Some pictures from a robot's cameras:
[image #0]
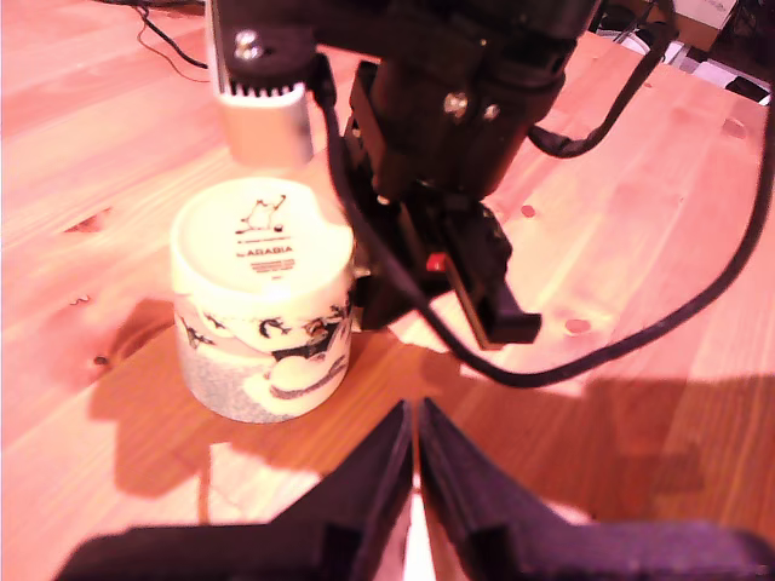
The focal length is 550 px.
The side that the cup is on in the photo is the left.
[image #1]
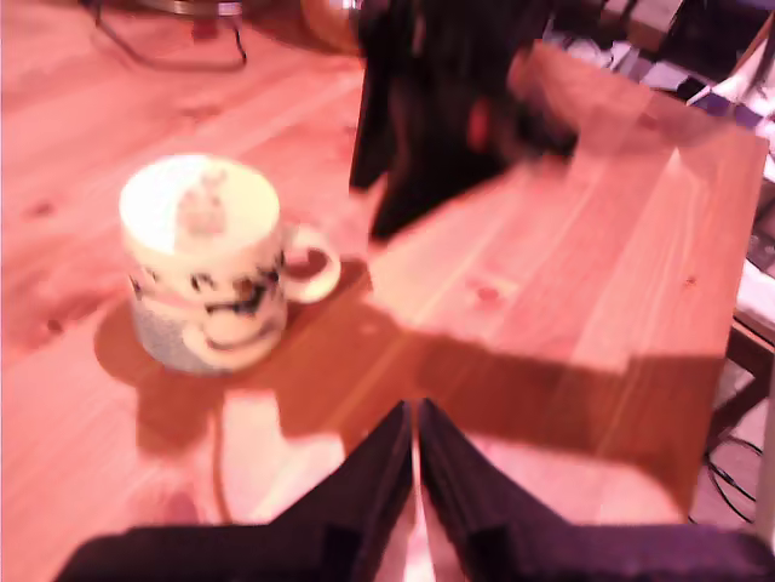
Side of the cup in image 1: left.
